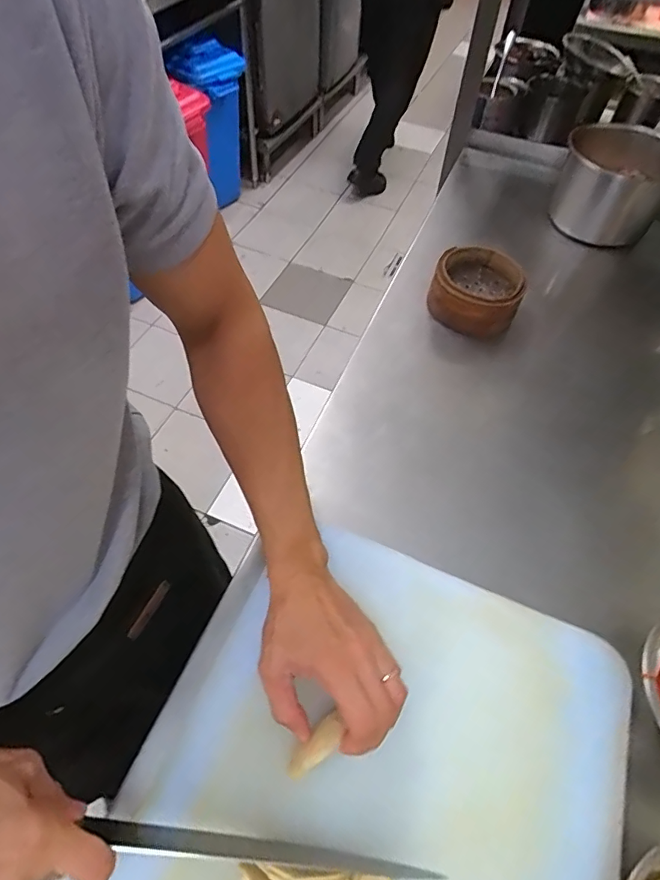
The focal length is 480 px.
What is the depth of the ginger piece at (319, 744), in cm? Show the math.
Endpoints: (289, 775), (342, 722)
Real span ≈ 5.7 cm
Span in pixels = √((342 - 289)² + (775 - 722)²) = 75 px
Distance = focal length · real span / span in pixels = 480 · 5.7 / 75 = 36.5 cm
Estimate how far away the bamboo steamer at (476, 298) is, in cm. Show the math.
Endpoints: (427, 292), (525, 292)
Real span ≈ 14.6 cm
Span in pixels = 525 - 427 = 98 px
Distance = focal length · real span / span in pixels = 480 · 14.6 / 98 = 71.5 cm
